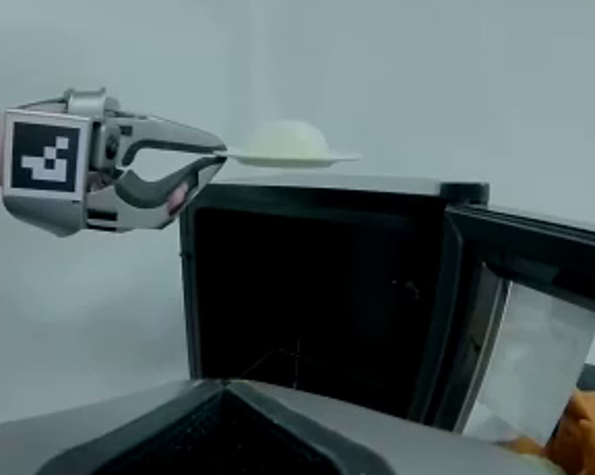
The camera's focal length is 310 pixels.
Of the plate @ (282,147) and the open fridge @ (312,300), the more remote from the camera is the open fridge.
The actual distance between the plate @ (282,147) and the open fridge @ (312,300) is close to forty-three centimetres.
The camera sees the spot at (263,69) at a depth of eighty-five centimetres.
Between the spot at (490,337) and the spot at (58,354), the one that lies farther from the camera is the spot at (58,354).
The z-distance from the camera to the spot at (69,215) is seventeen centimetres.
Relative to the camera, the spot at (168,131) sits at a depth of twenty-four centimetres.
